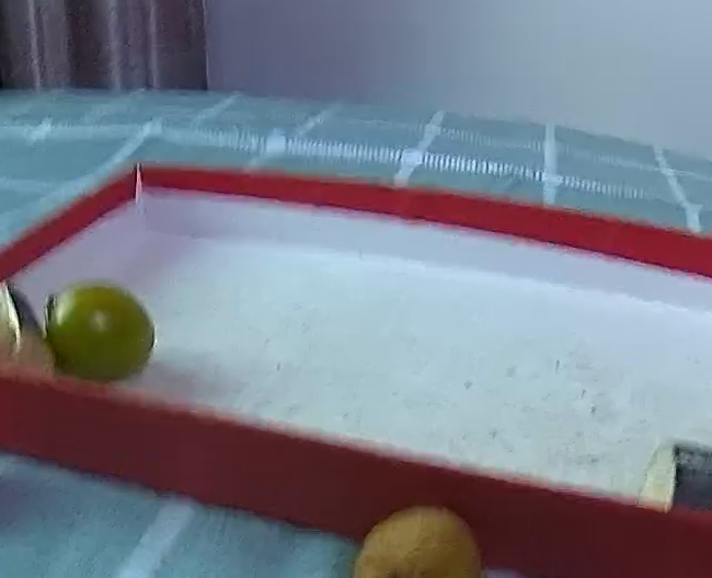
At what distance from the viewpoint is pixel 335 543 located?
0.20m

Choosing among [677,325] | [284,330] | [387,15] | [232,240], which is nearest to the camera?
[284,330]

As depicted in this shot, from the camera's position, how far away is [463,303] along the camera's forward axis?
0.33 meters

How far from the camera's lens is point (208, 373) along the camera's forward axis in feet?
0.89

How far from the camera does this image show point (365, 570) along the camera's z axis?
0.573ft

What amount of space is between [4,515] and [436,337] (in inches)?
6.61

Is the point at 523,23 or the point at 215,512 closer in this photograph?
the point at 215,512

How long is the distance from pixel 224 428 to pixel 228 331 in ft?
0.35

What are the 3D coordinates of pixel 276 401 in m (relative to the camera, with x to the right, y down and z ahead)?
(-0.025, 0.036, 0.260)

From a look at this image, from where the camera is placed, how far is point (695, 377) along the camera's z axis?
0.960 ft

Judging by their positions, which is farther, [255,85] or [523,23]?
[255,85]

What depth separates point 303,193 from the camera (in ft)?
1.22

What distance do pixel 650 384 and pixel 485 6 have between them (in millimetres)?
976

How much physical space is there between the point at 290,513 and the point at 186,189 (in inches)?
8.50

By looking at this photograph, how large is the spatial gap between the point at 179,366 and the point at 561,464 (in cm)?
13.1

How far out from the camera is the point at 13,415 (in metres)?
0.21

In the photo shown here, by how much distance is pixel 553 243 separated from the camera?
13.85 inches

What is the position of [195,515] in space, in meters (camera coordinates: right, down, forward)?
(-0.042, 0.060, 0.209)

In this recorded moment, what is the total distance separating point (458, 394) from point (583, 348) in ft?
0.21

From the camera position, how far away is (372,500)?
194mm

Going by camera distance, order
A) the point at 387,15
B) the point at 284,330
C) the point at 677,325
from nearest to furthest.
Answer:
the point at 284,330
the point at 677,325
the point at 387,15

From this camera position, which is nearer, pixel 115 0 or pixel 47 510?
pixel 47 510

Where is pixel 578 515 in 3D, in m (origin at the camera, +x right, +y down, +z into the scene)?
(0.052, 0.050, 0.179)
